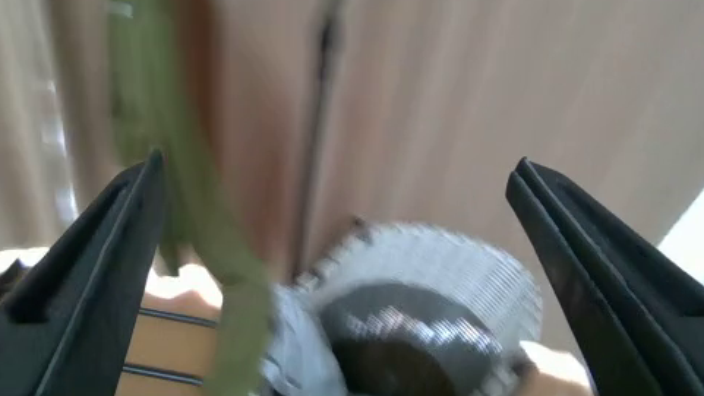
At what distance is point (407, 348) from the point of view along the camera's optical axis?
3.467 feet

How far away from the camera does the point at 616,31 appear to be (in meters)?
0.888

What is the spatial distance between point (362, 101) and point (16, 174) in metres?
0.774

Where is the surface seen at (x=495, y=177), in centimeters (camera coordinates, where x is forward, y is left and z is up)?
(106.7, -31.3, 4.6)

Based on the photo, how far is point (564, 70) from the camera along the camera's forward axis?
930 mm

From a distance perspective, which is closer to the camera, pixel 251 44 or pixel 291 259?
pixel 251 44

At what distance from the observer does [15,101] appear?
878 millimetres

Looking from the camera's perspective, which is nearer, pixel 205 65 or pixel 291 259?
pixel 205 65

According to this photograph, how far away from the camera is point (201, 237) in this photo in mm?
579

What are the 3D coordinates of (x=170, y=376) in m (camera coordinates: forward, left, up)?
(0.977, 0.385, -0.381)

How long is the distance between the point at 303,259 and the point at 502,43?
0.658 metres

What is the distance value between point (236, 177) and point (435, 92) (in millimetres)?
448

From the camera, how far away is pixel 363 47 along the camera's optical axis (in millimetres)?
860

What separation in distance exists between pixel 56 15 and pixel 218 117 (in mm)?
341

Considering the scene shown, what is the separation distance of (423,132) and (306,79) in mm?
268

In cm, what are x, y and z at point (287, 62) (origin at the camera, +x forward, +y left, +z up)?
(86.4, 11.8, 25.1)

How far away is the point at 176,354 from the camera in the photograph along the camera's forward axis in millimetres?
1016

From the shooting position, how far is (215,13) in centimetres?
79.9

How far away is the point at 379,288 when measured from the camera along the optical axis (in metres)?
0.968

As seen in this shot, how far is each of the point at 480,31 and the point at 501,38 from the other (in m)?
0.042
